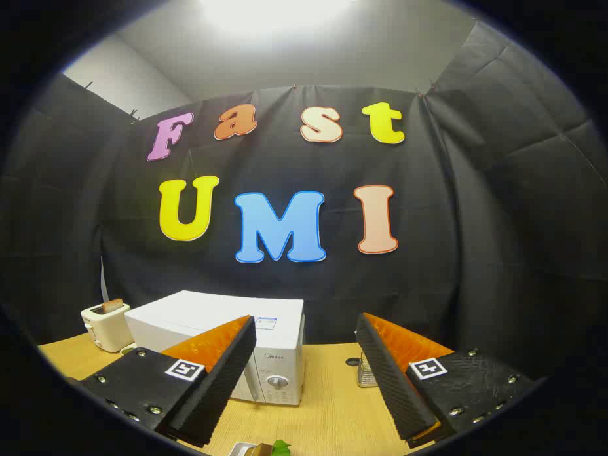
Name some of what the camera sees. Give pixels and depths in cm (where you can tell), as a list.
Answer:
- round knob (277, 381): 28.6 cm
- small glass jar (365, 373)
- light-coloured dish (241, 451)
- wooden table (323, 409)
- white toaster (105, 325)
- white microwave (211, 310): 44.4 cm

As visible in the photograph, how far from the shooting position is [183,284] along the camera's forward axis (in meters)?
0.762

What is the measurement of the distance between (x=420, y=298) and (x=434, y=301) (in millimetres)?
54

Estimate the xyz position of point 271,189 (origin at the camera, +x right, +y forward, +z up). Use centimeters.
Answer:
(-12.2, 78.7, 16.5)

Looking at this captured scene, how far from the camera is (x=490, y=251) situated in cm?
49.5

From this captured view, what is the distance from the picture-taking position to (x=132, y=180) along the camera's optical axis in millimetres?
817

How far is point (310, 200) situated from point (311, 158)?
0.193m

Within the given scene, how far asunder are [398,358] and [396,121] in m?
1.007

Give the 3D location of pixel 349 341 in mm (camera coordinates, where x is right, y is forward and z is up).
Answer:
(169, 691, -487)

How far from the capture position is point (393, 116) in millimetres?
788

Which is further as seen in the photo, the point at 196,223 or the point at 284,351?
the point at 196,223

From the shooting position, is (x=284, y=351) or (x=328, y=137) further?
(x=328, y=137)

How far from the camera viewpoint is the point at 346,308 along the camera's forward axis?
70.9cm

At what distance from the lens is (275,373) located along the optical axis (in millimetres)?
289

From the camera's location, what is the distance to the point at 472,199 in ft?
1.892

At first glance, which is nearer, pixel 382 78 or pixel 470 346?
pixel 470 346

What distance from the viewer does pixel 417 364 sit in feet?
0.220

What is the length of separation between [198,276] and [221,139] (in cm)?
68.0
